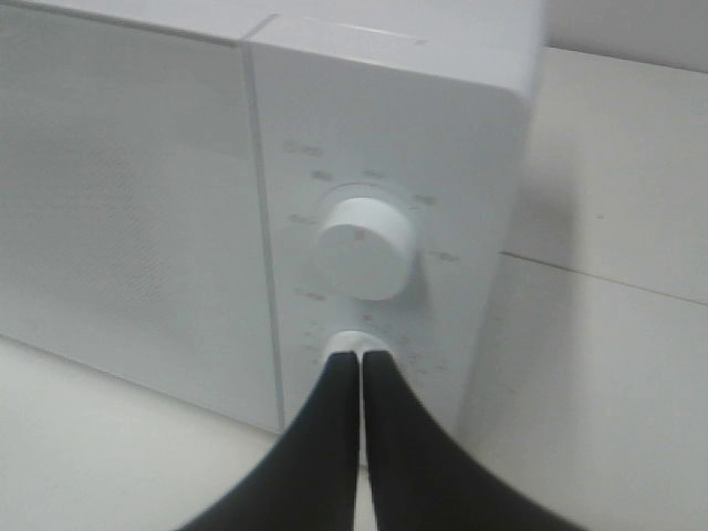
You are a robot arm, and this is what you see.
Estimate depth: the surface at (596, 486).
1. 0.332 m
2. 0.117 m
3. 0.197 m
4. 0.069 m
1
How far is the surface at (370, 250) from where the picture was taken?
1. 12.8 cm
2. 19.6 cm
2
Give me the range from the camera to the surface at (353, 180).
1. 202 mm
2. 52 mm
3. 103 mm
1
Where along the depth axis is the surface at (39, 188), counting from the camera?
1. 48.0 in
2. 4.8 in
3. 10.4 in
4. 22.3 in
3
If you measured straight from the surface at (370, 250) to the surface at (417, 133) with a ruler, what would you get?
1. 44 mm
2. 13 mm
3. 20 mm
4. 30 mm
1
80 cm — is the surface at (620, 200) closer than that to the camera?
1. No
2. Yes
2
